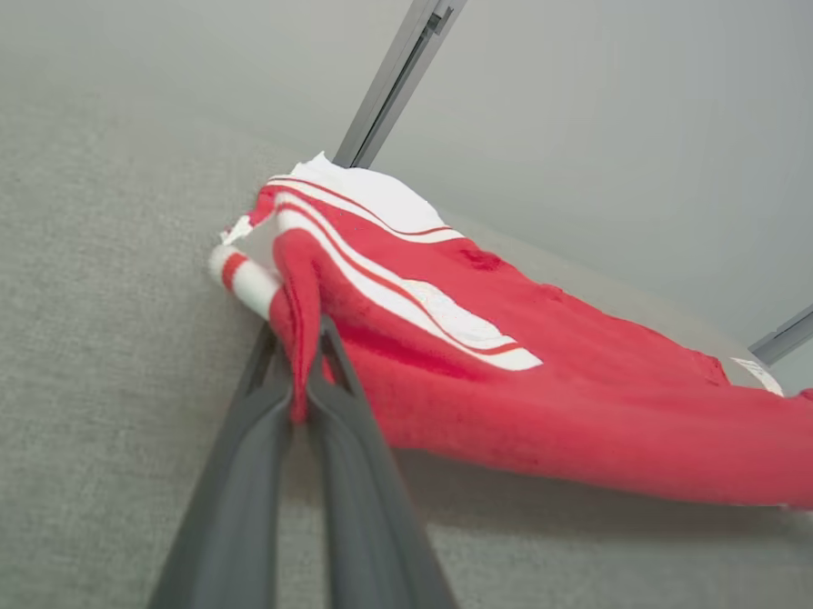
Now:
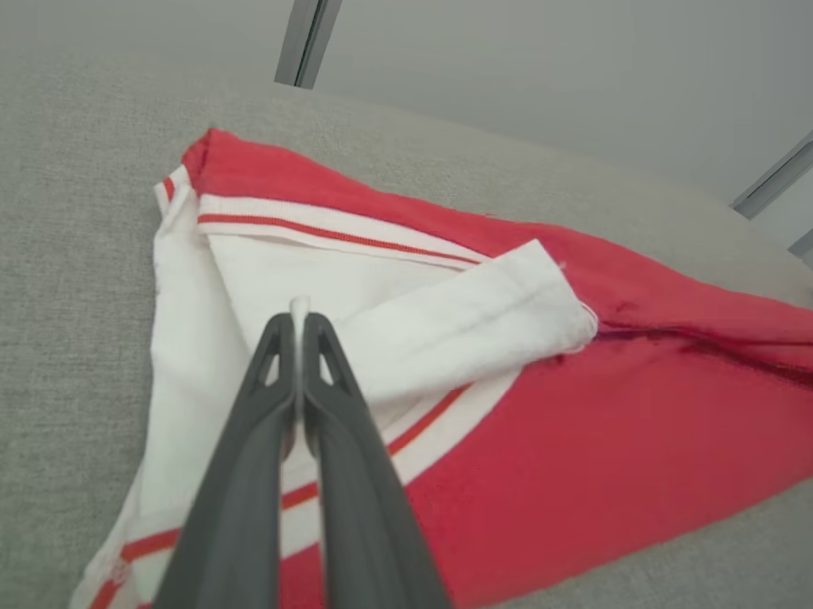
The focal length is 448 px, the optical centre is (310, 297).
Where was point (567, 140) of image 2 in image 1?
[595, 259]
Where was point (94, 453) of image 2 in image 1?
[181, 453]
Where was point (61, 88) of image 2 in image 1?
[174, 152]
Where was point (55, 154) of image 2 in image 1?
[169, 207]
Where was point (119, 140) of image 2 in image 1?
[218, 203]
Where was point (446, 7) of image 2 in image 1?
[497, 126]
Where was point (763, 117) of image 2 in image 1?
[787, 267]
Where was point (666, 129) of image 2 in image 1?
[691, 264]
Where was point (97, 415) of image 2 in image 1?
[186, 424]
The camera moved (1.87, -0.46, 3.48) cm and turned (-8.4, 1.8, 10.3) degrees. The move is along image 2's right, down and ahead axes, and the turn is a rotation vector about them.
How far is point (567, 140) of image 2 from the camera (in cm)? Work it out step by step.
Match in image 1: (595, 259)
Lens distortion: small
Without the rotation = (595, 259) rotated by (8.4, -1.8, -10.3) degrees = (567, 143)
Disparity in y = 143 − 140 = 3 px, too small to triangulate
Estimated depth ≈ 78.9 cm
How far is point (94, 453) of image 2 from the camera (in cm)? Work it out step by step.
Match in image 1: (181, 453)
Lens distortion: small
Without the rotation = (181, 453) rotated by (8.4, -1.8, -10.3) degrees = (195, 404)
Disparity in x = 195 − 94 = 101 px
Pixels from centre = 195 − 310 = -115 px
Depth = (focal length × move right − pixels from centre × move ahead) ÷ disparity = (448 × 1.87 − (-115) × 3.48) ÷ 101 = (837.76 − (-400.2)) ÷ 101 = 1237.96 ÷ 101 = 12.3 cm
